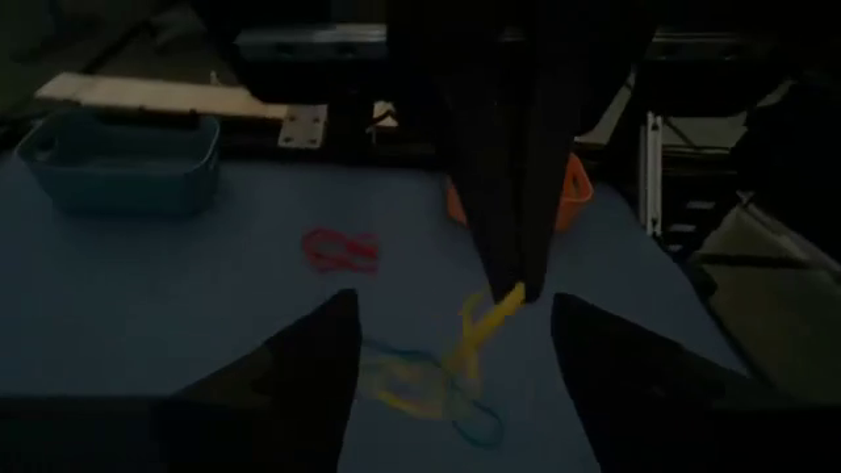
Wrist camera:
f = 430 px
What is the projected distance from the fingertips to the orange basket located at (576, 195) along the approach direction in millimeters? Reply in plain English.
Still 366 millimetres.
Sideways, where's the orange basket compared to the fingertips in millimeters? Reply in plain English.
158 millimetres to the right.
